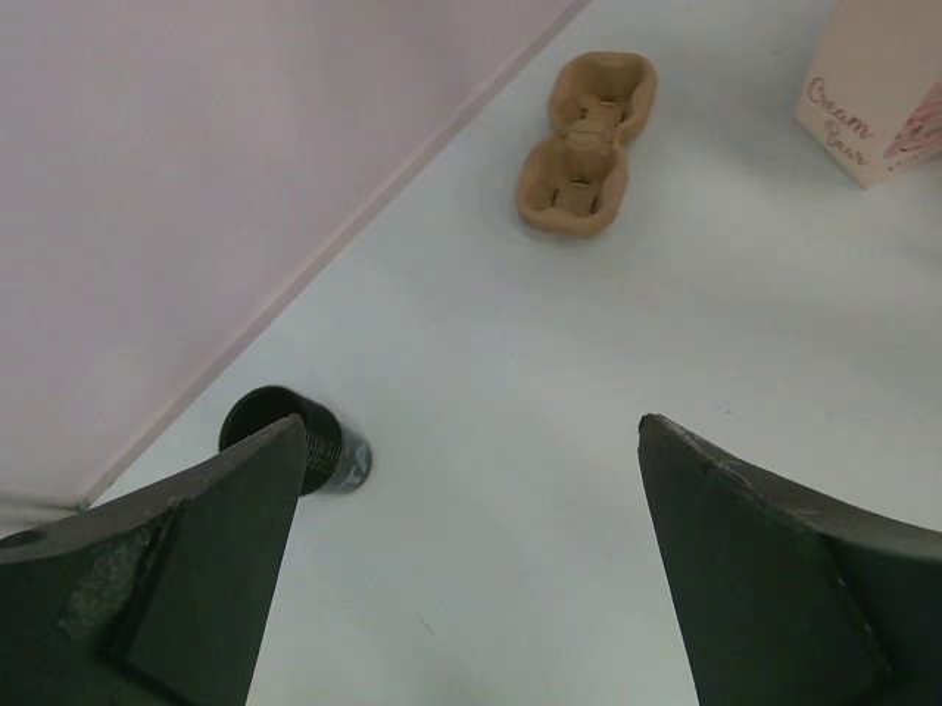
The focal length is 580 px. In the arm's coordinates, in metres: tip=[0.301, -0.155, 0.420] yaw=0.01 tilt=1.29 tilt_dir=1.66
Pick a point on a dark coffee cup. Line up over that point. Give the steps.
Dark coffee cup: at (339, 452)
Going straight down, the gripper lands at: (612, 546)
Offset right in the picture: about -0.221 m
Offset up in the picture: about 0.080 m
Picture right, in the arm's axes = (cos(yaw), sin(yaw)) = (cos(0.01), sin(0.01)) = (1.000, 0.010)
Picture up, in the arm's axes = (-sin(yaw), cos(yaw)) = (-0.010, 1.000)
Move = offset right * picture right + offset up * picture up = -0.221 * (1.000, 0.010) + 0.080 * (-0.010, 1.000) = (-0.222, 0.078) m
Target = tip + move = (0.301, -0.155) + (-0.222, 0.078) = (0.079, -0.077) m
Distance to move = sqrt((-0.222)^2 + 0.078^2) = 0.235 m
Lined up already (within 0.02 m)? 0.235 >= 0.02, so no
